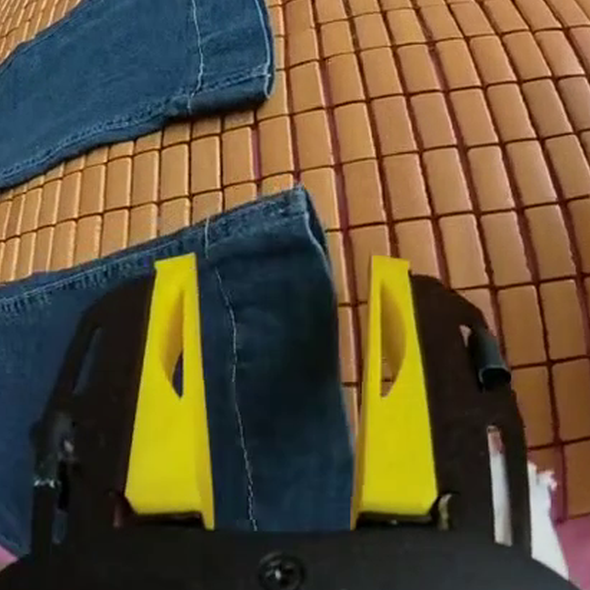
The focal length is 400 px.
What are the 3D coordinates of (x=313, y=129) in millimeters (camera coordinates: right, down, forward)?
(11, -95, 222)

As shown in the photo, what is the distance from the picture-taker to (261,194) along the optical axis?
22.6 cm

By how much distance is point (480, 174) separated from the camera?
0.636 feet

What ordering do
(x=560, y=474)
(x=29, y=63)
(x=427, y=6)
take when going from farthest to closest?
(x=29, y=63), (x=427, y=6), (x=560, y=474)

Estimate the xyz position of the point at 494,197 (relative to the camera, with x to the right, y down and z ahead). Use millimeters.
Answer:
(103, -49, 190)

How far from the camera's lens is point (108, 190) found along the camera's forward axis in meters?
0.26

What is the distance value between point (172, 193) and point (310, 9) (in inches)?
6.52

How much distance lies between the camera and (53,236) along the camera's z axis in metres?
0.27

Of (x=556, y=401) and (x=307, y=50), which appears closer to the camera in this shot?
(x=556, y=401)

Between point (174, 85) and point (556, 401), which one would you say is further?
point (174, 85)

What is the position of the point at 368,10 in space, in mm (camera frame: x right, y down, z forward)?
(51, -192, 231)

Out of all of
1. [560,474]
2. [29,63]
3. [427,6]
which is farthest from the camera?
[29,63]

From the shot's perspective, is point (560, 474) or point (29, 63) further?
point (29, 63)

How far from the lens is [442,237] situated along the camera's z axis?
19.3cm

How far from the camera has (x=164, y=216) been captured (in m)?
0.24

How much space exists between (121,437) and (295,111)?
0.695ft

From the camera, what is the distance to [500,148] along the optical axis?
0.19 metres

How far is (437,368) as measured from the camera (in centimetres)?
8.1

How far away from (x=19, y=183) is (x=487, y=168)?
357 millimetres

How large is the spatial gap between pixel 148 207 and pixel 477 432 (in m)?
0.23

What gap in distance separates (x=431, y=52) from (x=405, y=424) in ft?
0.76

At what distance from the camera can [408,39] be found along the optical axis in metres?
0.22

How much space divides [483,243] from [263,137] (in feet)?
0.46
